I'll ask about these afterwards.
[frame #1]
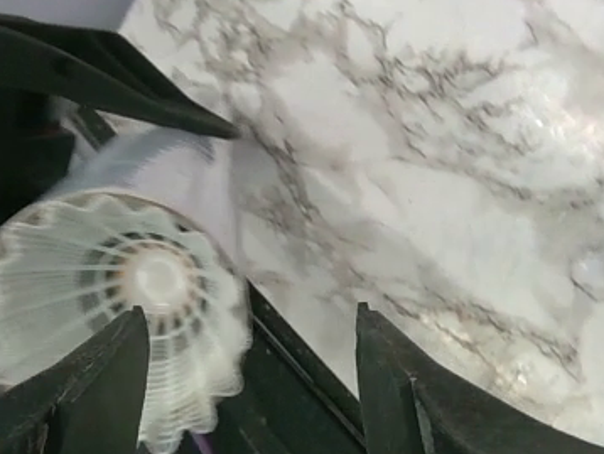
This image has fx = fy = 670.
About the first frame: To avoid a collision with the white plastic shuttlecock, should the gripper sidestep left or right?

right

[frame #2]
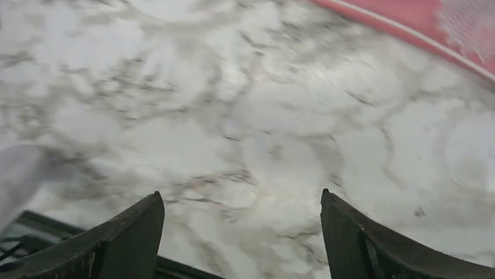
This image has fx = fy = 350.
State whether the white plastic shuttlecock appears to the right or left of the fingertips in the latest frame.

right

